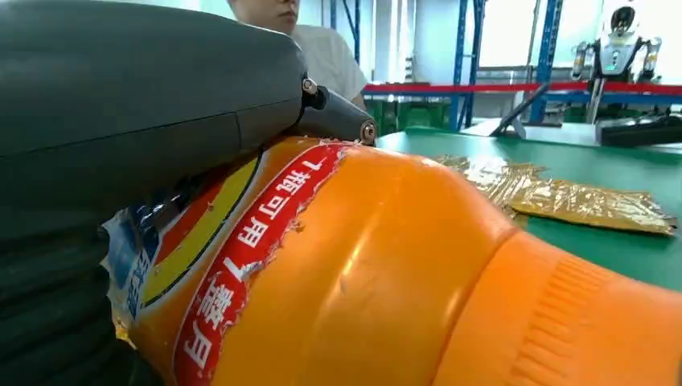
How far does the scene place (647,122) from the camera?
650mm
